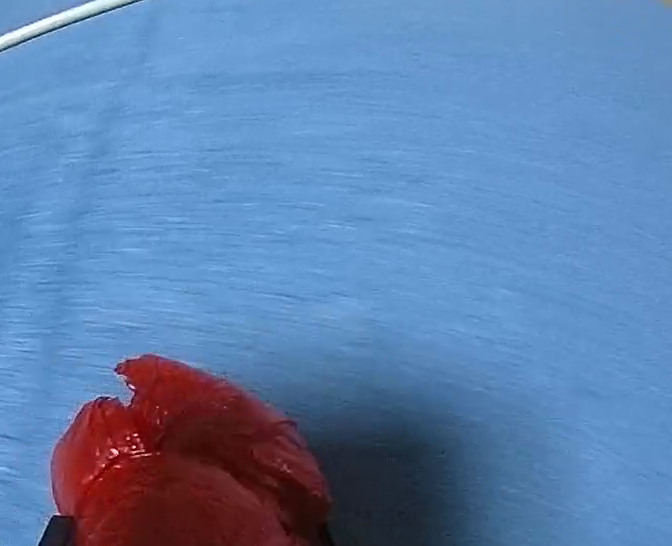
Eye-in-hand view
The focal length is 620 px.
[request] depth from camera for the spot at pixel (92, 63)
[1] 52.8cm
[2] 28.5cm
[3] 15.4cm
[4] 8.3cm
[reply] 2
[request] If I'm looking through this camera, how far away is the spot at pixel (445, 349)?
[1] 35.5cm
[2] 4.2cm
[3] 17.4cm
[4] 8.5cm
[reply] 3
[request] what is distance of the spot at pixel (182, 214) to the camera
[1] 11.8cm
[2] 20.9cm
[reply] 2
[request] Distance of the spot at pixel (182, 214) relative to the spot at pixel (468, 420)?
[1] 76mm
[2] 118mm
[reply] 2
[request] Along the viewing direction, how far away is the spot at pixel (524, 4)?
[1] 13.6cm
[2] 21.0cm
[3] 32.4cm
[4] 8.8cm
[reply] 3
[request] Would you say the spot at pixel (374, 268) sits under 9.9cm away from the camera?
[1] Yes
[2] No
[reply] 2
